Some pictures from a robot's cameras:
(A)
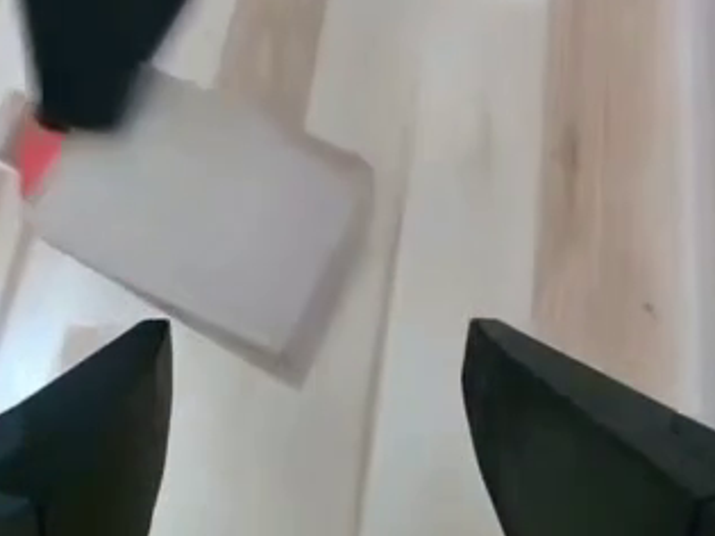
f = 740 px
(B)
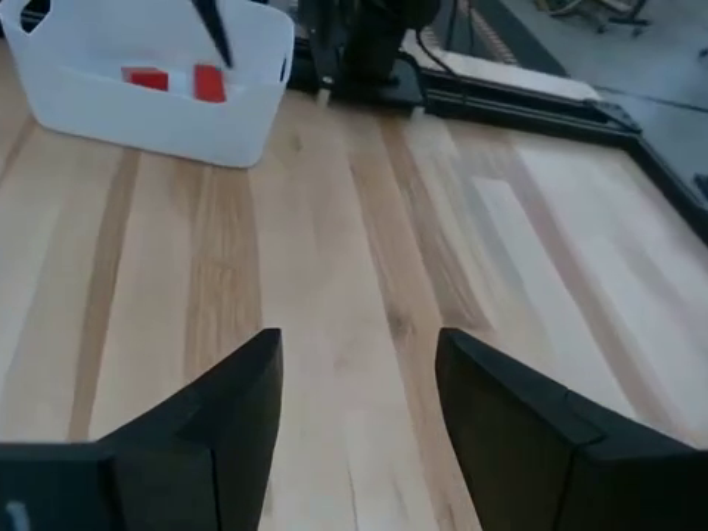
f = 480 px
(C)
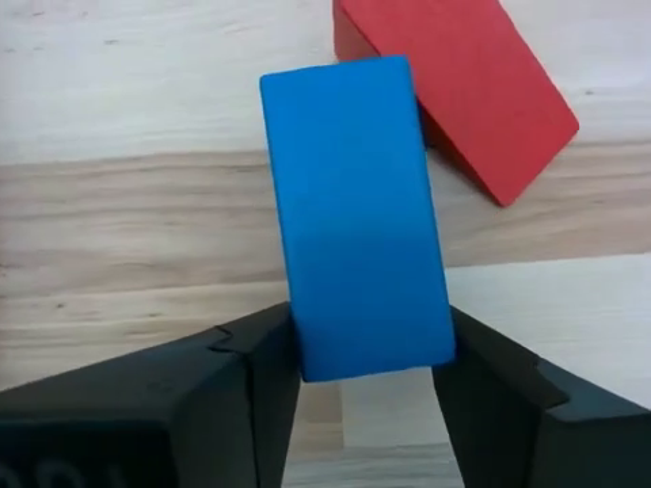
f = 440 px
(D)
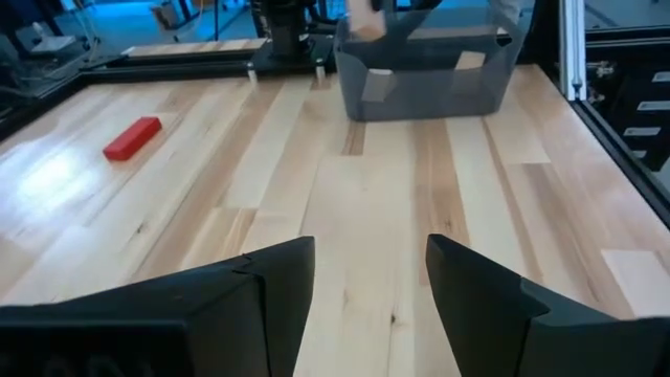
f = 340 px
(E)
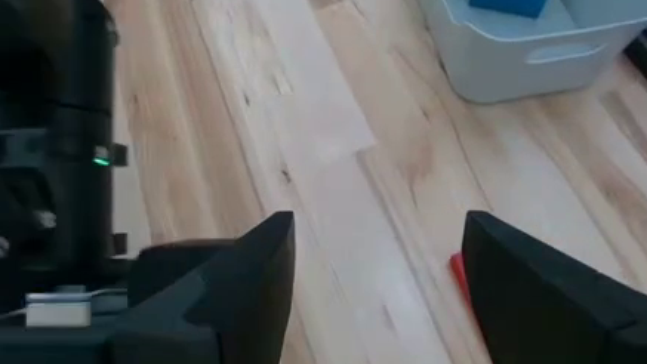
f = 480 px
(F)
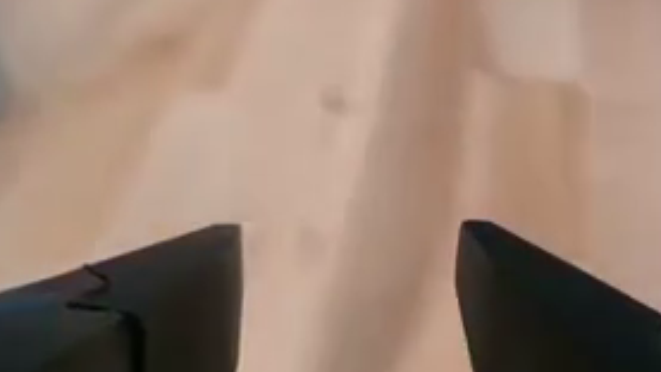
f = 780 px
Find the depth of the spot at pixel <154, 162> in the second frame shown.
Around 14.2 inches.
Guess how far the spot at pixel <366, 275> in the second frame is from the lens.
The depth is 14.0 inches.
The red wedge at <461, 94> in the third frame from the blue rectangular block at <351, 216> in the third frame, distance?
I get 1.7 inches.
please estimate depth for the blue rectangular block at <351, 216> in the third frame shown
It's about 3.3 inches away.
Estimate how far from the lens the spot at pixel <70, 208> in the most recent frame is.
The camera is 11.7 inches from the spot at pixel <70, 208> in the most recent frame.
